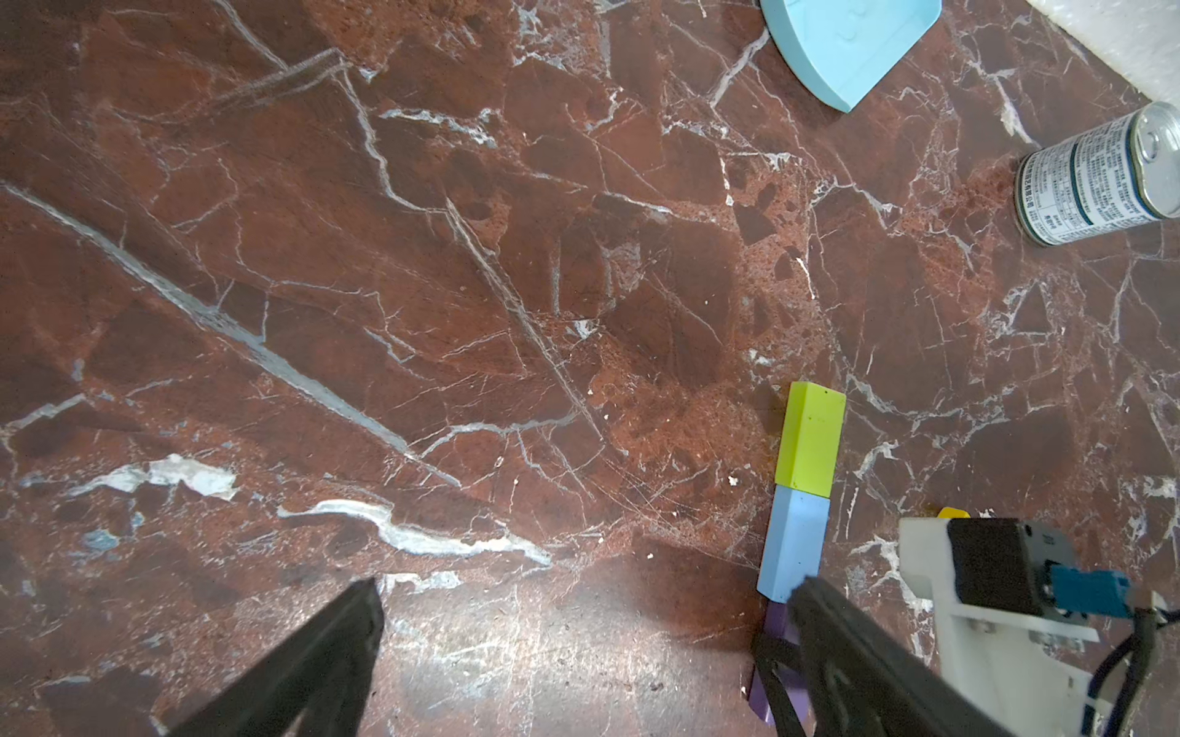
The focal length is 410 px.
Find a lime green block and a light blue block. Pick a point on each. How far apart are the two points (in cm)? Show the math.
Lime green block: at (809, 449), depth ≈ 24.4 cm
Light blue block: at (793, 551), depth ≈ 23.8 cm
Gap across the image ≈ 5.5 cm
Depth gap = 24.4 − 23.8 = 0.6 cm
Distance = √(gap across the image² + depth gap²) = √(5.5² + 0.6²) = 5.5 cm
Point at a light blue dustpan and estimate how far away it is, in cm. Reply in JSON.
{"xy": [842, 42], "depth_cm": 28.1}
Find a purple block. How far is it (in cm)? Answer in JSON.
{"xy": [776, 625], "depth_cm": 23.7}
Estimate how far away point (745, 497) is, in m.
0.248
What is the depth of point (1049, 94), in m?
0.346
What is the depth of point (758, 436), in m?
0.252
